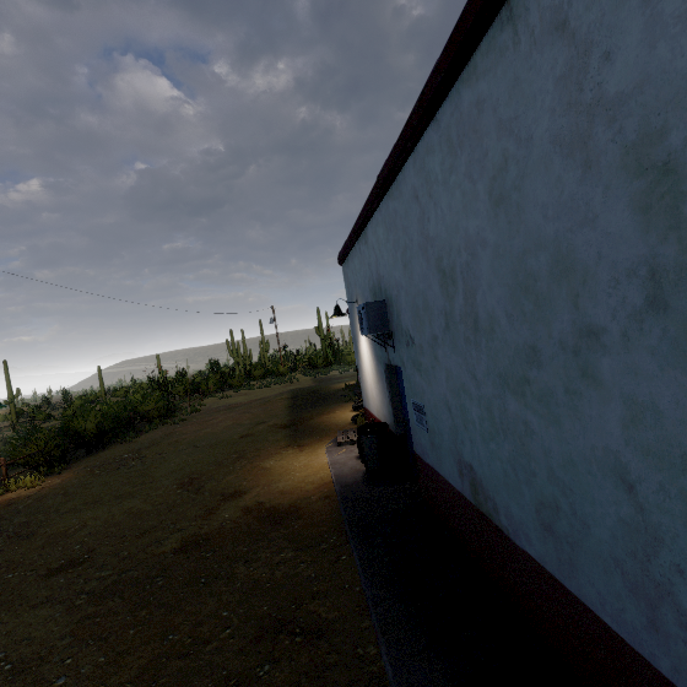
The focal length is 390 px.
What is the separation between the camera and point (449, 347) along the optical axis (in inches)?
169

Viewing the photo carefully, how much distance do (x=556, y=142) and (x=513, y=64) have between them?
0.70m

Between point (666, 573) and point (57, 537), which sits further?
point (57, 537)

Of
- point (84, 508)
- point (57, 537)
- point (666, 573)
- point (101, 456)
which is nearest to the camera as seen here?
point (666, 573)

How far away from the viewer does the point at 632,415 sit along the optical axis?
2.00 m

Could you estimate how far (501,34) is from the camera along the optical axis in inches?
101

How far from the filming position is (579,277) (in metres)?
2.21

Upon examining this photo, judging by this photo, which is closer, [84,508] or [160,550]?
[160,550]

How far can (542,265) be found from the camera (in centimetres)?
252

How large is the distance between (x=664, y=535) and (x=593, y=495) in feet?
1.54

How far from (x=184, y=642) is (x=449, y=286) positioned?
4.61m

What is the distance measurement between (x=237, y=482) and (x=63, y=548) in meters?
3.15

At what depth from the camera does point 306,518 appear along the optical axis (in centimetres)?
655

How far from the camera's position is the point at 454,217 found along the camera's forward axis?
12.0ft

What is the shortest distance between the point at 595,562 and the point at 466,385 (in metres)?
1.84

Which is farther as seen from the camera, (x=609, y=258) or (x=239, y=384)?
(x=239, y=384)

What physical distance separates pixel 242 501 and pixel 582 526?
6.49m

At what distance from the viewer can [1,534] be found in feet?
27.6

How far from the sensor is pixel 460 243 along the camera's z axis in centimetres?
362

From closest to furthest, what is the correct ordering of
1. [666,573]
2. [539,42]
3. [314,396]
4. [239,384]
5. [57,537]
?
[666,573]
[539,42]
[57,537]
[314,396]
[239,384]

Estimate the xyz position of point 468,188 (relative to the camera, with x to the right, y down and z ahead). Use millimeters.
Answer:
(1073, -1331, 3320)

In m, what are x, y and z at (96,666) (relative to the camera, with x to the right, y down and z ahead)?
(-2.43, 3.19, 3.98)

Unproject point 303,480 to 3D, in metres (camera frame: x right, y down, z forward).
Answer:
(-0.82, 2.86, 8.28)
